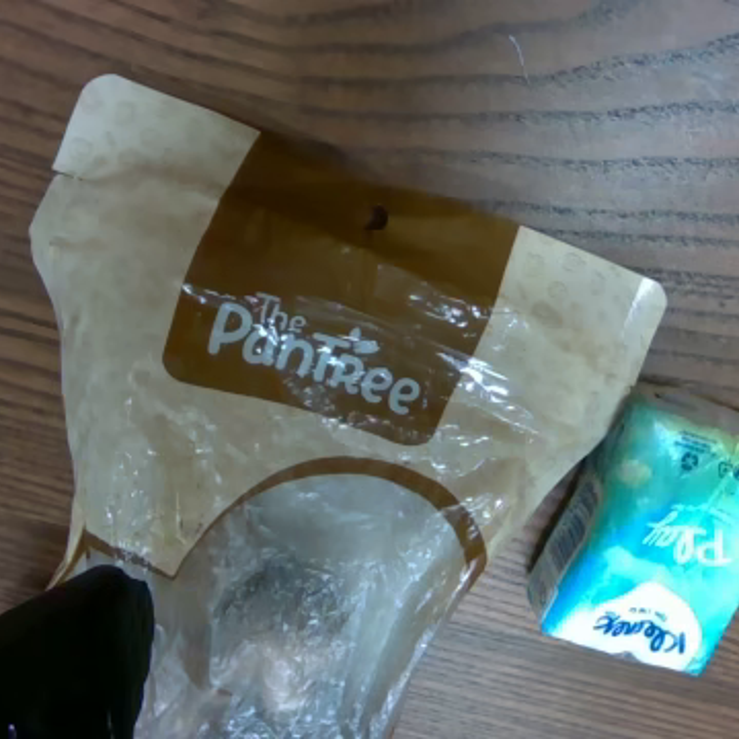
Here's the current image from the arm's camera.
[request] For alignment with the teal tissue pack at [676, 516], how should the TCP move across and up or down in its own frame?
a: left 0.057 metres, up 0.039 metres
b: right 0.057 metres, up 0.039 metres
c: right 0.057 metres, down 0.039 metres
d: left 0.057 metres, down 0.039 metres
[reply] c: right 0.057 metres, down 0.039 metres
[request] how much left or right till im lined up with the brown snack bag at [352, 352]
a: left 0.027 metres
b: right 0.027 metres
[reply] a: left 0.027 metres
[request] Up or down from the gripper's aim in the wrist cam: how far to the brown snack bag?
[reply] Up 0.004 metres.
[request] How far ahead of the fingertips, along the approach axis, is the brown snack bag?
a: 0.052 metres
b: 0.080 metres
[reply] b: 0.080 metres
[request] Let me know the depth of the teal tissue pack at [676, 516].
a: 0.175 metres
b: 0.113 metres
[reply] a: 0.175 metres
